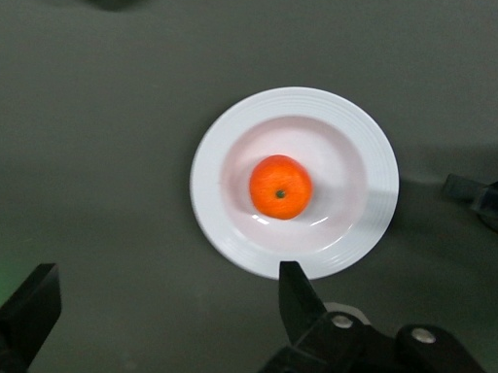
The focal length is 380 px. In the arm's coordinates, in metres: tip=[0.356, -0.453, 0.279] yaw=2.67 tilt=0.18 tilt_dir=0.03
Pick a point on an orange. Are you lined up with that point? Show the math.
Orange: at (281, 185)
Spot straight below the gripper: (222, 159)
Gap right in the image ≈ 0.064 m
Gap up in the image ≈ -0.020 m
Image right, in the arm's axes = (cos(yaw), sin(yaw)) = (cos(2.67), sin(2.67)) = (-0.891, 0.454)
Image up, in the arm's axes = (-sin(yaw), cos(yaw)) = (-0.454, -0.891)
Move = gap right × image right + gap up × image up = 0.064 × (-0.891, 0.454) + (-0.020) × (-0.454, -0.891) = (-0.048, 0.047) m
Target = tip + move = (0.356, -0.453) + (-0.048, 0.047) = (0.308, -0.406) m
Length of the move = √((-0.048)² + 0.047²) = 0.067 m
Lined up (within 0.02 m)? 0.067 ≥ 0.02, so no
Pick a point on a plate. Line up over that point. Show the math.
Plate: at (309, 125)
Spot straight below the gripper: (222, 159)
Gap right in the image ≈ 0.095 m
Gap up in the image ≈ 0.037 m
Image right, in the arm's axes = (cos(yaw), sin(yaw)) = (cos(2.67), sin(2.67)) = (-0.891, 0.454)
Image up, in the arm's axes = (-sin(yaw), cos(yaw)) = (-0.454, -0.891)
Move = gap right × image right + gap up × image up = 0.095 × (-0.891, 0.454) + 0.037 × (-0.454, -0.891) = (-0.101, 0.010) m
Target = tip + move = (0.356, -0.453) + (-0.101, 0.010) = (0.255, -0.443) m
Length of the move = √((-0.101)² + 0.010²) = 0.101 m
Already lined up (within 0.02 m)? 0.101 ≥ 0.02, so no
